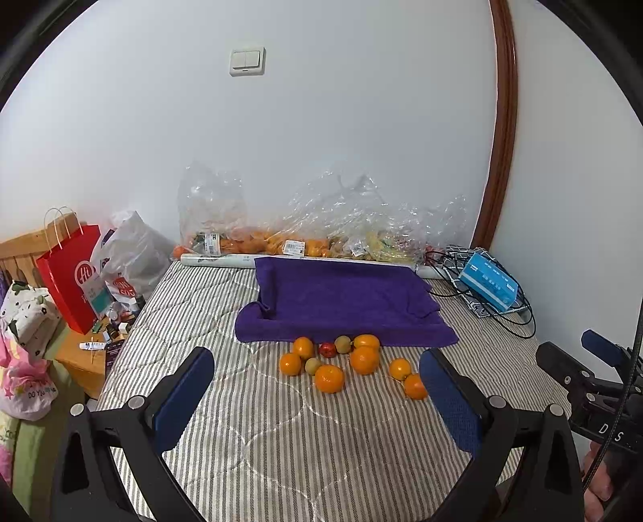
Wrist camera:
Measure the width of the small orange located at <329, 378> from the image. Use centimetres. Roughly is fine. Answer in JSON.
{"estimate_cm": 4}
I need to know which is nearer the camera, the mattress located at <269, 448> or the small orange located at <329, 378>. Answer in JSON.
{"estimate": "mattress"}
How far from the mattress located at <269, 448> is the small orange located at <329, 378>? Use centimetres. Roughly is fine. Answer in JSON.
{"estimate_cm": 12}
